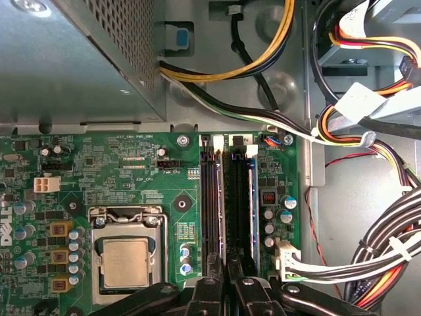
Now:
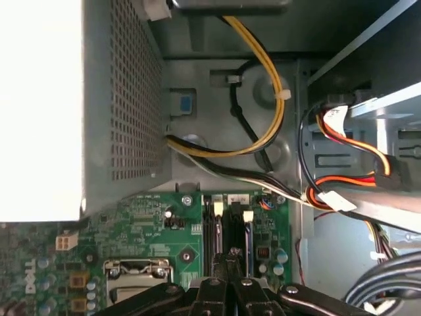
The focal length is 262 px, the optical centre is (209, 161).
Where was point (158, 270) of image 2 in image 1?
[150, 219]
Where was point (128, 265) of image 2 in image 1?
[116, 214]
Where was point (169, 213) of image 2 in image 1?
[162, 151]
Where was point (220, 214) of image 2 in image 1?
[220, 150]
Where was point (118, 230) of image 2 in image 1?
[106, 175]
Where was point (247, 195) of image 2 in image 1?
[250, 136]
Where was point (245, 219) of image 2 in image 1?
[249, 154]
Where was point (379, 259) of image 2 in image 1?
[404, 192]
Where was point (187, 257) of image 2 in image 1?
[183, 205]
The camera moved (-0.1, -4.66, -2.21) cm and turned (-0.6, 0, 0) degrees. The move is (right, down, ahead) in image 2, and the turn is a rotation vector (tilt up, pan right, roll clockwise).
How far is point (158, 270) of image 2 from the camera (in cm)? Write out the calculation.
In image 1: (150, 219)
Lens distortion: small
Without the rotation = (150, 219) rotated by (0.6, 0, 0) degrees = (150, 216)
Disparity in y = 216 - 270 = -54 px
Pixels from centre = 216 - 161 = 55 px
Depth = (focal length * move down - pixels from centre * move ahead) / disparity = (262 * (-4.66) - 55 * (-2.21)) / (-54) = (-1220.92 - (-121.55)) / (-54) = -1099.37 / (-54) = 20.4 cm
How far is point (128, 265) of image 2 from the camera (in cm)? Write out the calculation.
In image 1: (116, 214)
Lens distortion: small
Without the rotation = (116, 214) rotated by (0.6, 0, 0) degrees = (116, 211)
Disparity in y = 211 - 265 = -54 px
Pixels from centre = 211 - 161 = 50 px
Depth = (focal length * move down - pixels from centre * move ahead) / disparity = (262 * (-4.66) - 50 * (-2.21)) / (-54) = (-1220.92 - (-110.5)) / (-54) = -1110.42 / (-54) = 20.6 cm
